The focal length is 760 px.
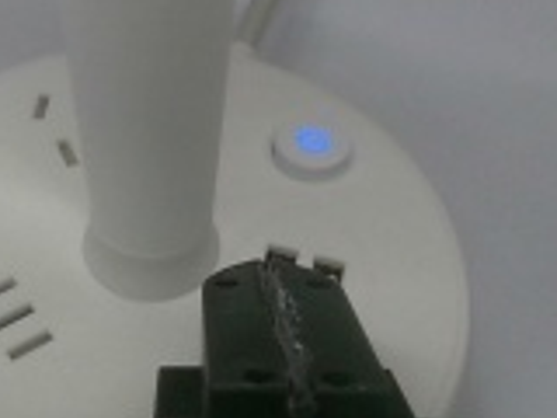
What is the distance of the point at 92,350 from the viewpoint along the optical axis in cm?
12.0

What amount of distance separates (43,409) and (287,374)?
0.053 m

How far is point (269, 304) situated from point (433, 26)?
0.169 m

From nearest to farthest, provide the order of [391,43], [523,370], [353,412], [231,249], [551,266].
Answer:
[353,412], [231,249], [523,370], [551,266], [391,43]

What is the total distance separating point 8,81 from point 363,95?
0.326 feet

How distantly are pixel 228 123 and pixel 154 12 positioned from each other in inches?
2.89

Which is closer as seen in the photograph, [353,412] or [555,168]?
[353,412]

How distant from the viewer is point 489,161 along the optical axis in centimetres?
20.7

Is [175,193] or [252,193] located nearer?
[175,193]

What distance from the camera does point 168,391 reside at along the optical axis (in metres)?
0.088

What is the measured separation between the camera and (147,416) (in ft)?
0.373

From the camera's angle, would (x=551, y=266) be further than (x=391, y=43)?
No

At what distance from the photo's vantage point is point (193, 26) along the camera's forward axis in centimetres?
9.1

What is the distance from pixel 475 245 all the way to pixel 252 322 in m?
0.110

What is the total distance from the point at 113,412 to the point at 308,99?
84 millimetres

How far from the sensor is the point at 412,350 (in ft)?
0.427

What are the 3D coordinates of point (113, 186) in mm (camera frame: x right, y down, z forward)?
(-25, -3, 113)

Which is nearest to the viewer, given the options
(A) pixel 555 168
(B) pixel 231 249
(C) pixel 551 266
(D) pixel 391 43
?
(B) pixel 231 249

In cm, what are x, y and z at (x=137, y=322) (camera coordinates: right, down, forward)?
(-2.4, 1.9, 12.5)

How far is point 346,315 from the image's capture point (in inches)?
3.64

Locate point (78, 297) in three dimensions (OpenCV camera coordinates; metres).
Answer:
(-0.034, 0.015, 0.126)

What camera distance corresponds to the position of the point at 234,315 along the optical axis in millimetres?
91

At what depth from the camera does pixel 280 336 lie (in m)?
0.086
